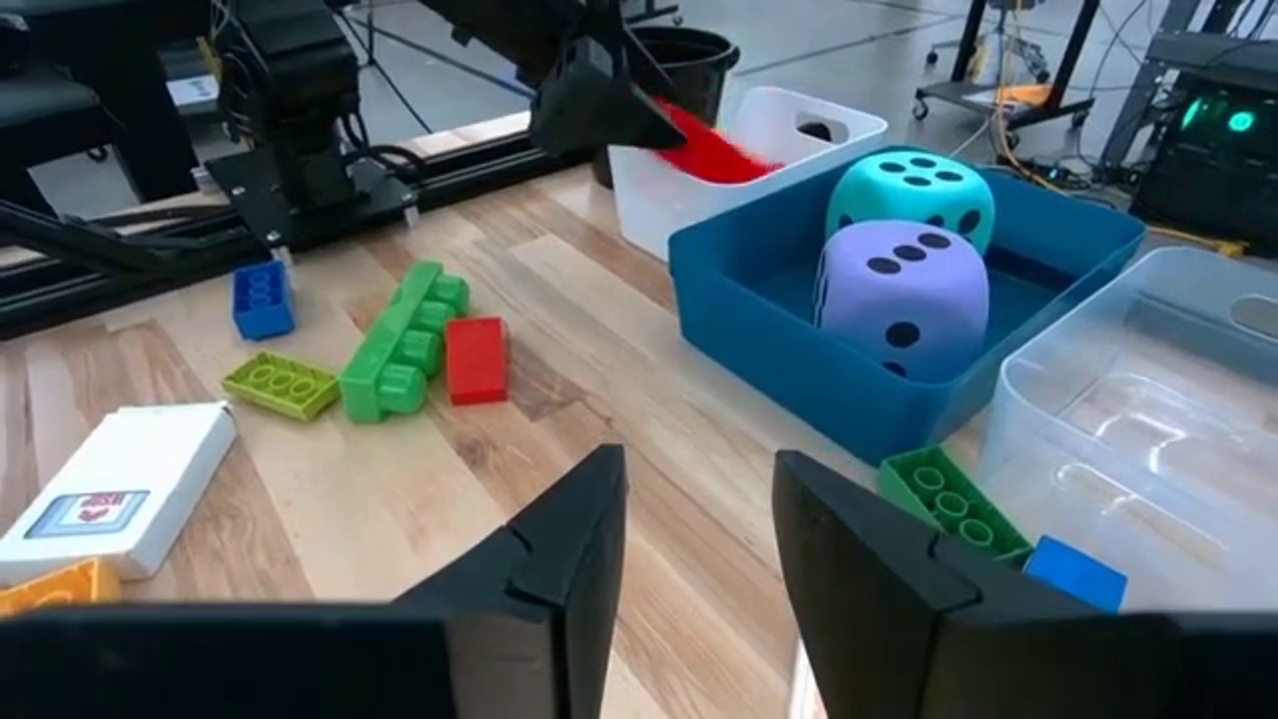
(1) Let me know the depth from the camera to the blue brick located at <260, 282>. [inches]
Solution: Approximately 17.5 in.
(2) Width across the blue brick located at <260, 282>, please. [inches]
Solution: Somewhere near 1.5 in.
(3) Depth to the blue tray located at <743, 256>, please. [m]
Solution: Estimated at 0.447 m.
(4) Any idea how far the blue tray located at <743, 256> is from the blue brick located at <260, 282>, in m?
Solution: I get 0.333 m.
